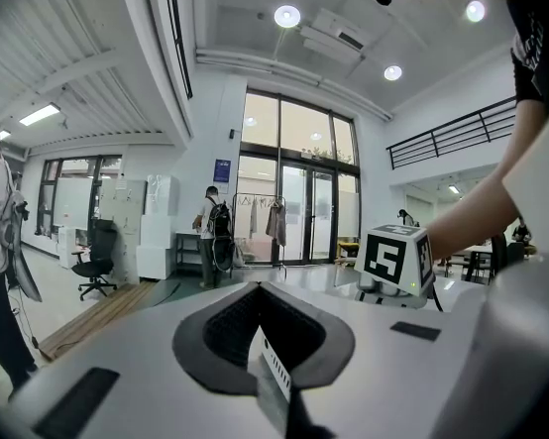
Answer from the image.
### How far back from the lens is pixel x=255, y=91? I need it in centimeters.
Around 295.6 cm.

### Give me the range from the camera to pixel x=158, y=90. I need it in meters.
Around 0.946 m.

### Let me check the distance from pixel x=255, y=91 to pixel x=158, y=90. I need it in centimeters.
Around 282.2 cm.

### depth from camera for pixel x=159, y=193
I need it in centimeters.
Around 189.2 cm.

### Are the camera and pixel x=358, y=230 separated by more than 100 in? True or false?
True.

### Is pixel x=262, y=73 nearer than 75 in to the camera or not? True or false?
False.

